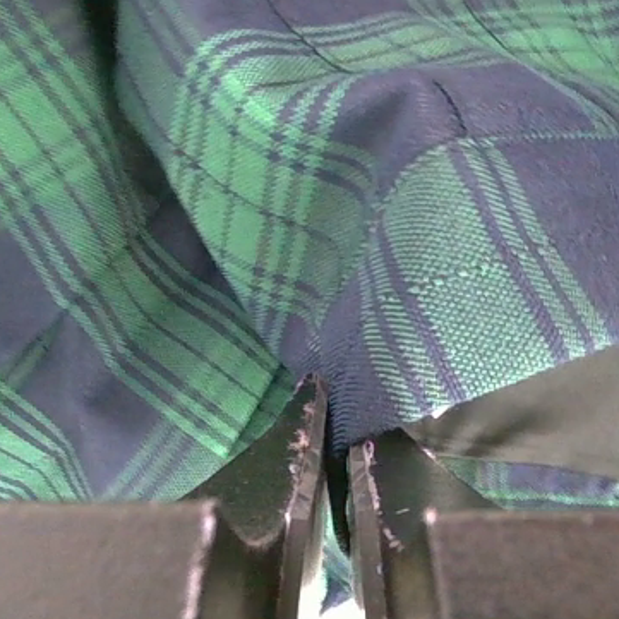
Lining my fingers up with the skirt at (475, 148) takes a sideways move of 2.7 centimetres right.
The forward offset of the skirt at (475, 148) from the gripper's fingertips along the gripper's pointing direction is 1.9 centimetres.
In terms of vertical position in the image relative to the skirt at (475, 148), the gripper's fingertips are further down.
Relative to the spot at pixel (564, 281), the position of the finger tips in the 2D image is lower.
